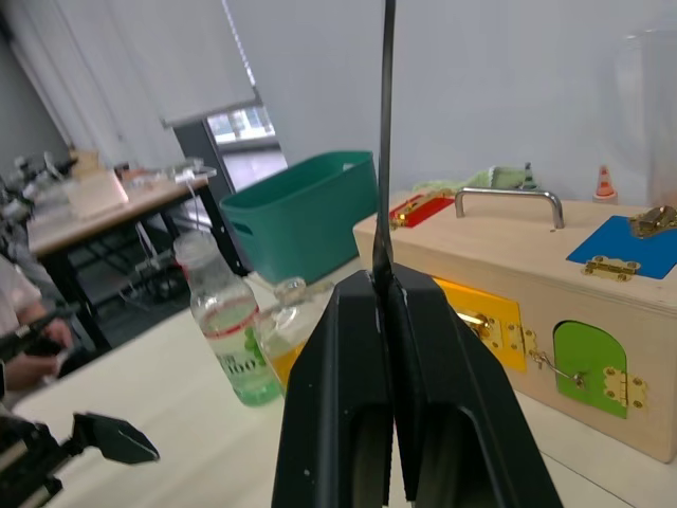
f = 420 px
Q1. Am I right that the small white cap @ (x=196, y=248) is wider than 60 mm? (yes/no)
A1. No.

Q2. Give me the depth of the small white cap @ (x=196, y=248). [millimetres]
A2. 390 mm.

